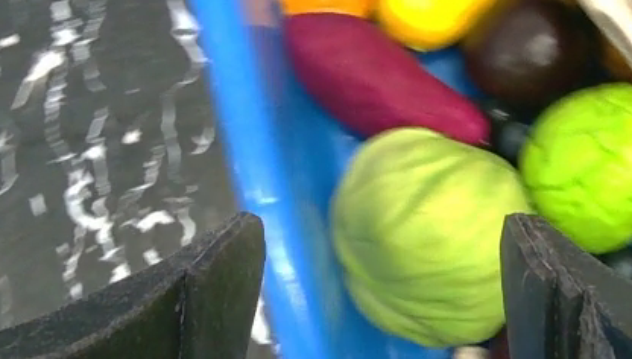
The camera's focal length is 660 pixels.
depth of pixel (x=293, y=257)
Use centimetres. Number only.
23.2

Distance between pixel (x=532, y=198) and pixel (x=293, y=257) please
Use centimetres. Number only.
10.6

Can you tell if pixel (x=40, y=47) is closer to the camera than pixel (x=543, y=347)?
nope

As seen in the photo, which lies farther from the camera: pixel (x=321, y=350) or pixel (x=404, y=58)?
pixel (x=404, y=58)

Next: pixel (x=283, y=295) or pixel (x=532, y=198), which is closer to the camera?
pixel (x=283, y=295)

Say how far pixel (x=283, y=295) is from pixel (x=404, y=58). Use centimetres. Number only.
14.8

